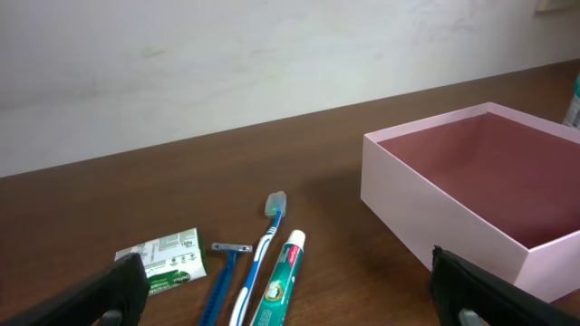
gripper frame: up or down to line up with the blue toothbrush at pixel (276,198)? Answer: Down
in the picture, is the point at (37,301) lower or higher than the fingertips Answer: Lower
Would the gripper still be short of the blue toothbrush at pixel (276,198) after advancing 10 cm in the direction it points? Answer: Yep
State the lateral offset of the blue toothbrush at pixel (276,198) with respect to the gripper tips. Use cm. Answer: 1.7 cm left
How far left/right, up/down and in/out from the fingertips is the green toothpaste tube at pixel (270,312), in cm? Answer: 1.6 cm left, 14.7 cm down, 9.4 cm forward
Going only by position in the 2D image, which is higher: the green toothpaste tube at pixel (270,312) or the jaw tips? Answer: The jaw tips
